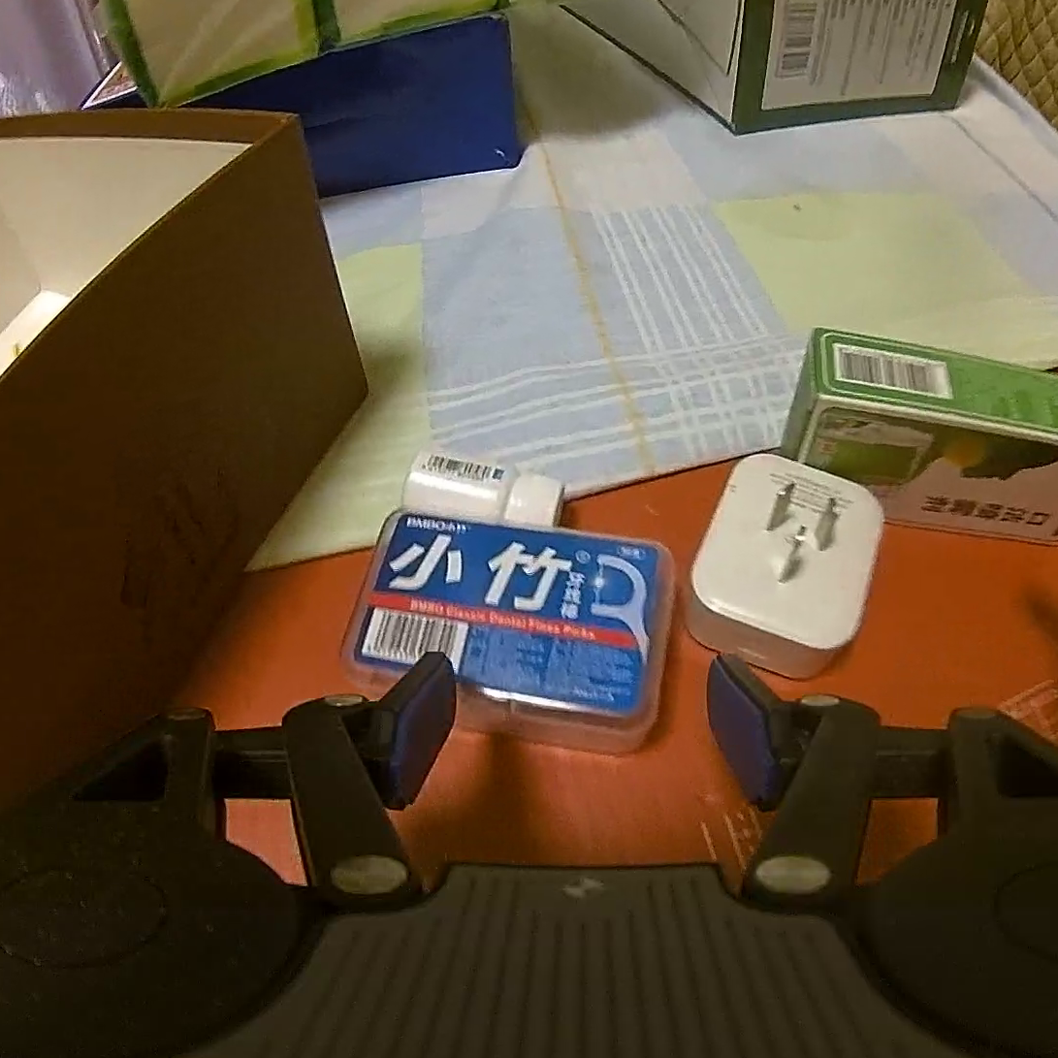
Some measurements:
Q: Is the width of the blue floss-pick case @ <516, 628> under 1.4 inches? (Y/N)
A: N
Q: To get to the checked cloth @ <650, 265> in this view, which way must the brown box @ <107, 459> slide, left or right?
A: right
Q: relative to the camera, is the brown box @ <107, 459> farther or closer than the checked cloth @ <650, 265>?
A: closer
